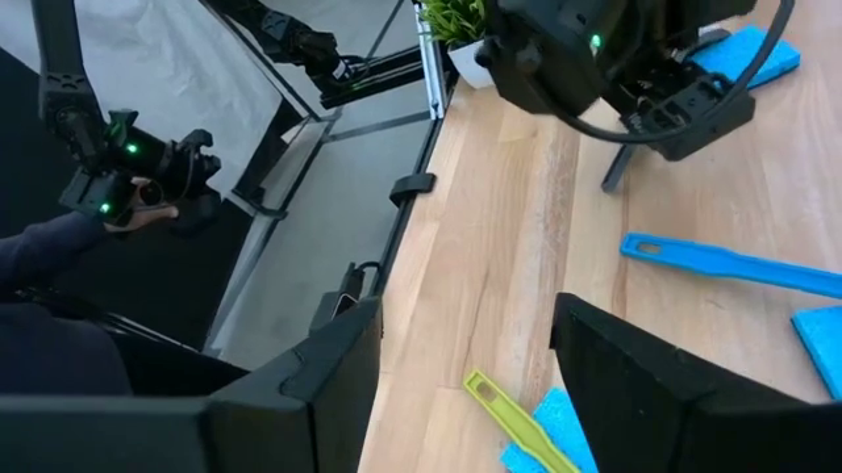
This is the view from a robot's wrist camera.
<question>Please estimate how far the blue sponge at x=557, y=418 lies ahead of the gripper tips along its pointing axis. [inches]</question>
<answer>5 inches</answer>
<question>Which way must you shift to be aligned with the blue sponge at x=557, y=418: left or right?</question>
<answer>Right</answer>
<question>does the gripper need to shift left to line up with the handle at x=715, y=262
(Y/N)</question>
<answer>N</answer>
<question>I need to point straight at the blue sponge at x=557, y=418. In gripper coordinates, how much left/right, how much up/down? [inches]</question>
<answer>Right: 3 inches and down: 6 inches</answer>
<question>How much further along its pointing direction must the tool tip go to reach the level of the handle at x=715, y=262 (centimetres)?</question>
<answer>16 centimetres</answer>
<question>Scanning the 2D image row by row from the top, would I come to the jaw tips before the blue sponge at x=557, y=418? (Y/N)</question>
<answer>Y</answer>
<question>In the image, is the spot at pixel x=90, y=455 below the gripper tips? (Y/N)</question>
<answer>Y</answer>
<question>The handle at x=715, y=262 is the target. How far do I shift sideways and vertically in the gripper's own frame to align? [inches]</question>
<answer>Right: 7 inches and down: 2 inches</answer>
